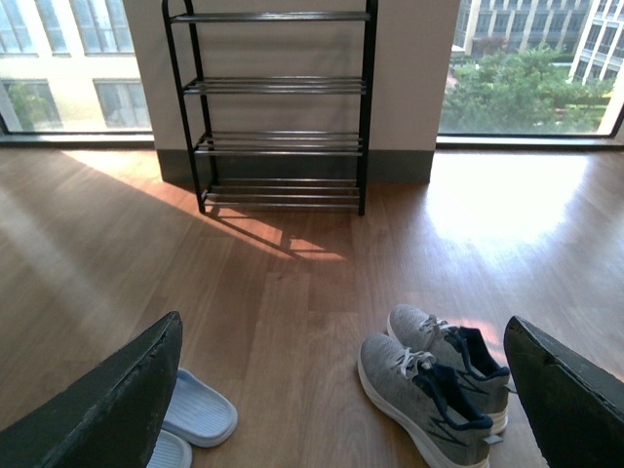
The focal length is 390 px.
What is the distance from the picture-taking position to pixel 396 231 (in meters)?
1.068

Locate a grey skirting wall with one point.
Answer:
(391, 166)

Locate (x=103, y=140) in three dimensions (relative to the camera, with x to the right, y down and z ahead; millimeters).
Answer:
(-856, -402, 1584)

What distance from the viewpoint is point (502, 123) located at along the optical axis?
5.343 feet

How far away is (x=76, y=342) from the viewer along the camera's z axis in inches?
29.46

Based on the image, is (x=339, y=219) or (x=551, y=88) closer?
(x=339, y=219)

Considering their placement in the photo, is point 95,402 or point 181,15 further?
point 181,15

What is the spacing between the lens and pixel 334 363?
2.321 feet

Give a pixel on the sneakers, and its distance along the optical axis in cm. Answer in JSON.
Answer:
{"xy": [435, 385], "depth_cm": 53.4}

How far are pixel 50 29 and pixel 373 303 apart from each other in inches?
62.36

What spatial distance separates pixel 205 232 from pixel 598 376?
1051mm

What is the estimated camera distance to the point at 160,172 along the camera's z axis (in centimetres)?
141.8

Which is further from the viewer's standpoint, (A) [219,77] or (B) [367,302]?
(A) [219,77]

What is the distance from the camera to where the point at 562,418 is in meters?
0.078

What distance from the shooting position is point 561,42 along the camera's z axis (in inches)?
57.77

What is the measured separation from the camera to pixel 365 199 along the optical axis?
45.80 inches

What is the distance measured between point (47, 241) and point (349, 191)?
0.883 metres

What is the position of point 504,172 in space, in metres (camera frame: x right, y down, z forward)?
(0.692, -0.239, 1.388)

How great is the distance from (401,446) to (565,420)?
1.884ft
